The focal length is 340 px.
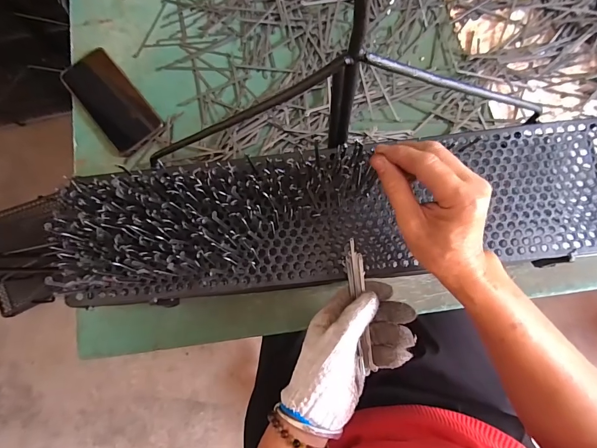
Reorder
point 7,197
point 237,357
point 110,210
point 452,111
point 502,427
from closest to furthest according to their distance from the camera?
1. point 110,210
2. point 502,427
3. point 452,111
4. point 237,357
5. point 7,197

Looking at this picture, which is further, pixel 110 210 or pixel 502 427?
pixel 502 427

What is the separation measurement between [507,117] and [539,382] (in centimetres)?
34.4

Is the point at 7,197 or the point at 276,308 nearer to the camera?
the point at 276,308

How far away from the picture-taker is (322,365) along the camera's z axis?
28.5 centimetres

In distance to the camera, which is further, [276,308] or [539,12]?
[539,12]

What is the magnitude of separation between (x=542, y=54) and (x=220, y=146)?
0.46 m

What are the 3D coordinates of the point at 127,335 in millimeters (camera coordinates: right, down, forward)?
(-218, 142, 438)

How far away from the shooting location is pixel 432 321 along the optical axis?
1.508 feet

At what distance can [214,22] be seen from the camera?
514 millimetres

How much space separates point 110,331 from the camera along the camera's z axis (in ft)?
1.44

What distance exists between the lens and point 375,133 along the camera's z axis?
0.46m

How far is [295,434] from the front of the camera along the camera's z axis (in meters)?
0.28

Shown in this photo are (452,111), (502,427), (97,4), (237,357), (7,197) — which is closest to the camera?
(502,427)

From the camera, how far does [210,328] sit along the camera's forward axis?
17.21 inches

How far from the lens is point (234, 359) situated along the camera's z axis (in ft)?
3.39

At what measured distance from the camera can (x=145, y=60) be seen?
1.672 ft

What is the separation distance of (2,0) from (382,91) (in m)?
1.15

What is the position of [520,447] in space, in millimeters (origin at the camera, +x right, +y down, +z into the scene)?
(247, 248, 375)

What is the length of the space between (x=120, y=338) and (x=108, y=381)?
72.6 centimetres

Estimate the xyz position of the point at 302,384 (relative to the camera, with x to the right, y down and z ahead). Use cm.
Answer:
(0.4, 13.4, 28.6)

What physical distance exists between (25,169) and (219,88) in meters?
1.10

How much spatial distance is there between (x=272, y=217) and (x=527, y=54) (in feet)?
1.40
